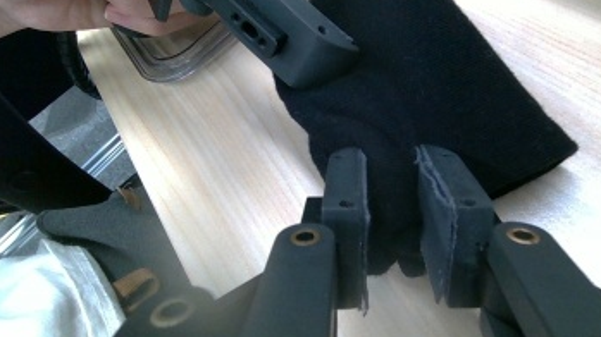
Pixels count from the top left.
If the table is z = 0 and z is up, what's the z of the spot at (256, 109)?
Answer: Roughly 0.0 centimeters.
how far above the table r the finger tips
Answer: Roughly 1.8 centimeters.
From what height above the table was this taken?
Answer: Roughly 11.8 centimeters.
